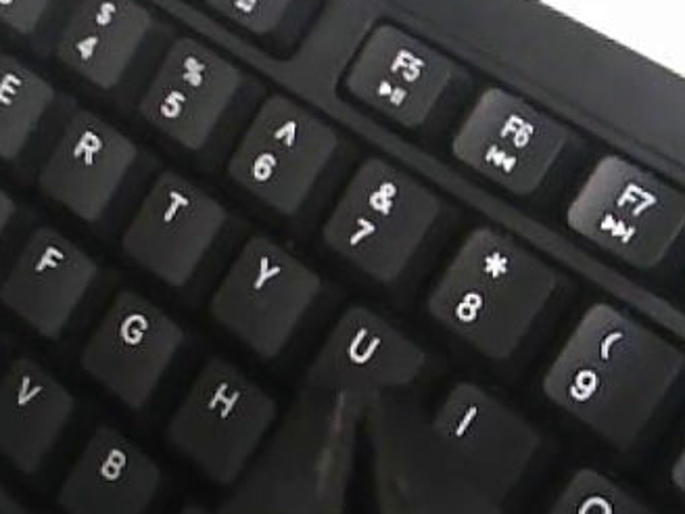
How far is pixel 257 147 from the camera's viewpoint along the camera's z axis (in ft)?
0.515

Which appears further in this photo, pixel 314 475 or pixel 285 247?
pixel 285 247

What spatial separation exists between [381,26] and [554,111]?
2.9 cm

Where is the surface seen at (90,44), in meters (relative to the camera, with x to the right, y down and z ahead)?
(-0.041, -0.035, 0.169)

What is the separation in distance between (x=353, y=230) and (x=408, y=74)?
0.080 feet

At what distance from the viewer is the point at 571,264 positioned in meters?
0.142

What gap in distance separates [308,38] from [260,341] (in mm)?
48

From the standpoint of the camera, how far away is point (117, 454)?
0.161m

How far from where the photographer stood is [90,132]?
0.168 m

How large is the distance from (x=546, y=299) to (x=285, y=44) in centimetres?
5.7

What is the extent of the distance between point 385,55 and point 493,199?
1.06 inches

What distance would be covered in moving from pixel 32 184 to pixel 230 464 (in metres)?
0.058

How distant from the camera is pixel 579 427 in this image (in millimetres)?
137

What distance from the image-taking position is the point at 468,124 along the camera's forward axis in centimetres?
14.6

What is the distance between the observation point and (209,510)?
0.155 m

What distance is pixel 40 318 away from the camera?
0.167m

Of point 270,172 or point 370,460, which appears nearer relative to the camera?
point 370,460

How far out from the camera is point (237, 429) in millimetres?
154

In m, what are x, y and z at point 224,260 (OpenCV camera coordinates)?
(-0.018, 0.000, 0.159)

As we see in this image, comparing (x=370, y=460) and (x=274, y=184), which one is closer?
(x=370, y=460)

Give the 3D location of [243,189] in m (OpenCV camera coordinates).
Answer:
(-0.015, -0.010, 0.158)
